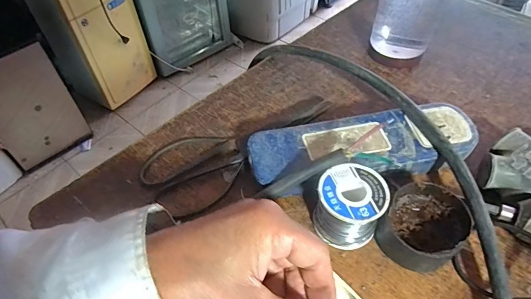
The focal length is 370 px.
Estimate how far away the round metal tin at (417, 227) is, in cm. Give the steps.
Edge pixels: (446, 188), (403, 267)
Real size ≈ 7.1 cm
Apparent size = √((446 − 403)² + (267 − 188)²) = 90 px
Distance = focal length × real size ÷ apparent size = 370 × 7.1 ÷ 90 = 29.2 cm
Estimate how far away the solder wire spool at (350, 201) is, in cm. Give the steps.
Edge pixels: (350, 162), (350, 250)
Real size ≈ 7.1 cm
Apparent size = 250 − 162 = 88 px
Distance = focal length × real size ÷ apparent size = 370 × 7.1 ÷ 88 = 29.9 cm
